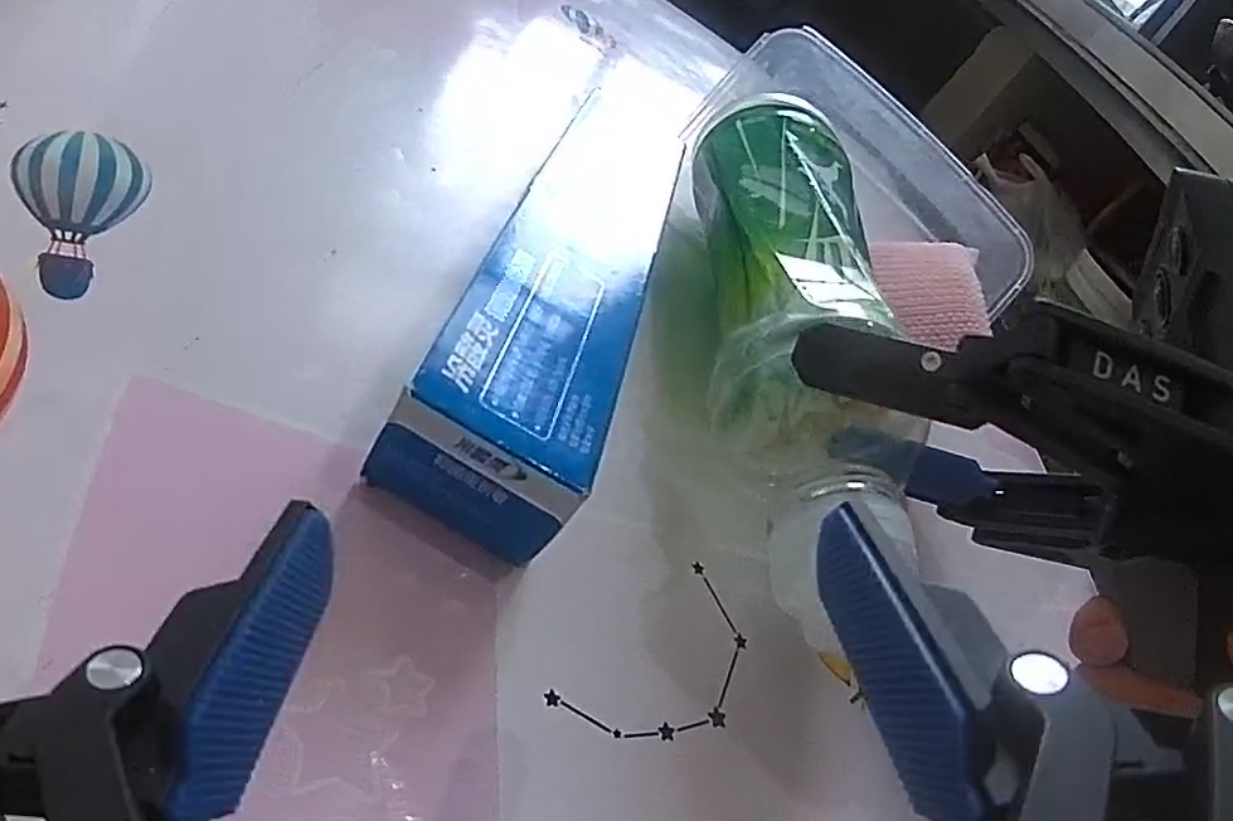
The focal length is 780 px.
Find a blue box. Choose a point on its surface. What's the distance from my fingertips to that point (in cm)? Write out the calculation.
Where the fingertips would meet: pixel (564, 520), depth ≈ 13.1 cm
Blue box: pixel (491, 442), depth ≈ 16.1 cm
Forward = object depth − fingertip depth = 16.1 − 13.1 = 3.0 cm
Right of the fingertips ≈ -1.5 cm
Down from the fingertips ≈ -0.9 cm
Distance = √(forward² + right² + down²) = √(3.0² + (-1.5)² + (-0.9)²) = 3.5 cm
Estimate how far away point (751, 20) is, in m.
1.48
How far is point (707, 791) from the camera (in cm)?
16.1
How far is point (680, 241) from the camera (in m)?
0.34
